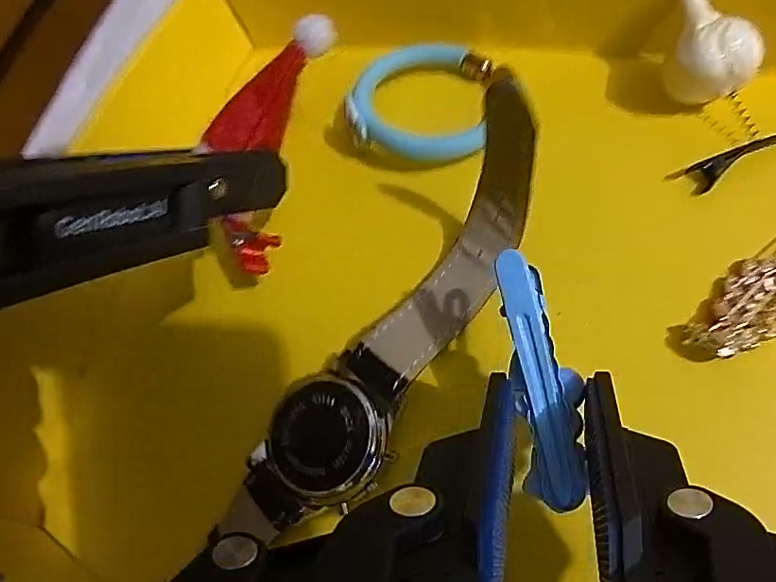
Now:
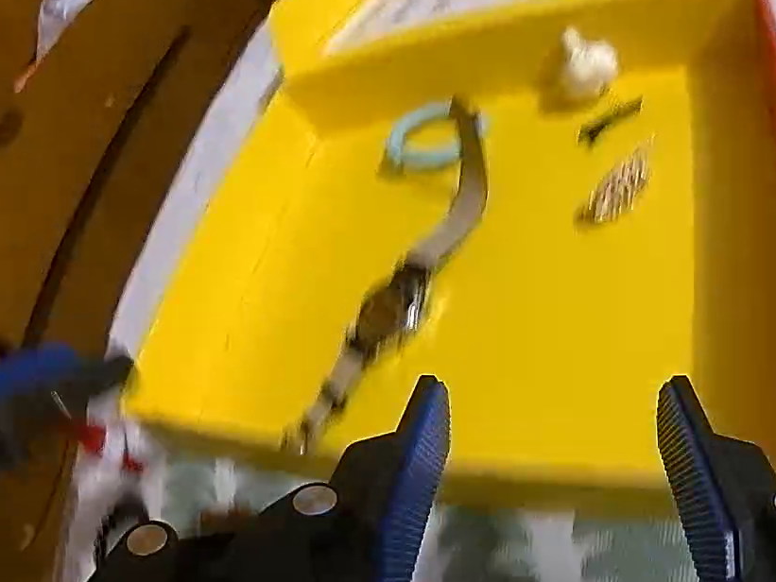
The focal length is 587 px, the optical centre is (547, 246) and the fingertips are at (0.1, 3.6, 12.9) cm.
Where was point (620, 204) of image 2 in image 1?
[756, 325]
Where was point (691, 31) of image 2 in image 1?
out of view
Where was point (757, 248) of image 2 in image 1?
out of view
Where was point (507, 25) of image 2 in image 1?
out of view
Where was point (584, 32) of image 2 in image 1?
out of view
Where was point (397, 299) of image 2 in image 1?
[339, 427]
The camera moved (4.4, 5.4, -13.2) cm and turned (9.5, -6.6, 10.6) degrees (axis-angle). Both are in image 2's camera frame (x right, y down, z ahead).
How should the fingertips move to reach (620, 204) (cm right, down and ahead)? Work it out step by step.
In image 1: (756, 325)
Lens distortion: small
Corrected for the turn = (756, 325) rotated by (-9.5, 6.6, -10.6) degrees = (866, 383)
Disparity in x = 866 − 620 = 246 px
Pixels from centre = 866 − 547 = 319 px
Depth = (focal length × move right − pixels from centre × move ahead) / disparity = (587 × 4.4 − 319 × (-13.2)) / 246 = (2582.8 − (-4210.8)) / 246 = 6793.6 / 246 = 27.6 cm
Right of the camera = (x − centre x) × depth / focal length = (620 − 547) × 27.6 / 587 = 3.4 cm
Down from the camera = (y − centre y) × depth / focal length = (204 − 246) × 27.6 / 587 = -2.0 cm
Offset = (right, down, depth) − fingertips = (3.4, -2.0, 27.6) − (0.1, 3.6, 12.9) = (3.3, -5.6, 14.7) cm
Between the fingers? no
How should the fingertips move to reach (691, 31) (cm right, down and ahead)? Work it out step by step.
In image 1: out of view, so can't triangulate
Depth ≈ 30.6 cm
Right of the camera ≈ 8.0 cm
Down from the camera ≈ -12.0 cm
Offset = (right, down, depth) − fingertips = (8.0, -12.0, 30.6) − (0.1, 3.6, 12.9) = (7.9, -15.6, 17.7) cm
Between the fingers? no
